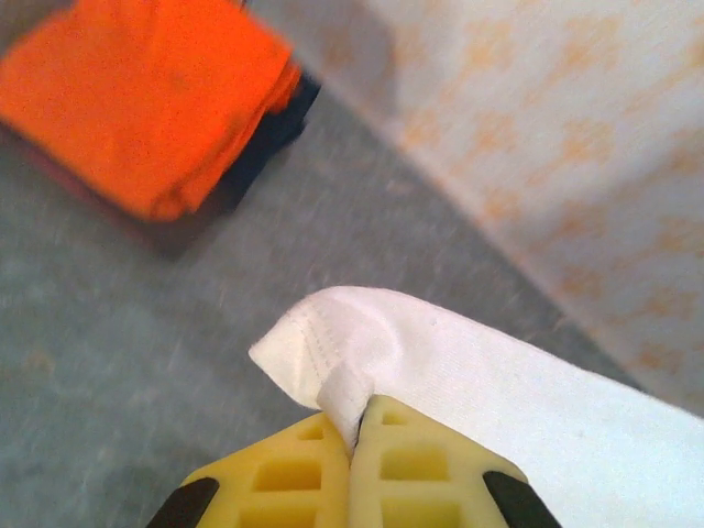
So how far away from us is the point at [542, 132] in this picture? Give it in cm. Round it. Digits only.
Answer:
46
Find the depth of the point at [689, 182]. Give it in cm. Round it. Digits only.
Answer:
41
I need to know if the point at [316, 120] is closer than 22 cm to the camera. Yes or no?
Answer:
No
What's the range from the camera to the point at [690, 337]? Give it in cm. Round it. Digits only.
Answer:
51
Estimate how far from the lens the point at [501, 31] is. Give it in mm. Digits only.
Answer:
423
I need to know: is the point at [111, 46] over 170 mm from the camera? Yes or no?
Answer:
Yes
